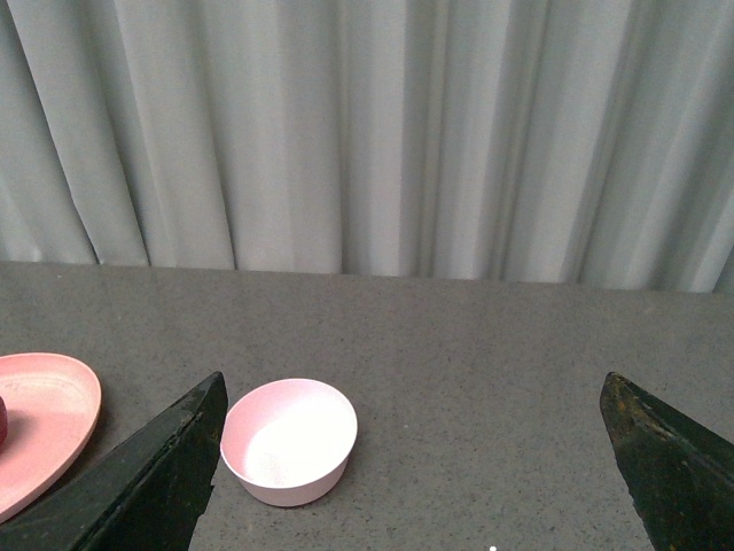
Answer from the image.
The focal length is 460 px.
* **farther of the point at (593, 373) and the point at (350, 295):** point at (350, 295)
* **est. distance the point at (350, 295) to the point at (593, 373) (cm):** 33.8
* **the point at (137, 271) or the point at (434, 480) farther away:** point at (137, 271)
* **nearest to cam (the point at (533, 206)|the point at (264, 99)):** point at (264, 99)
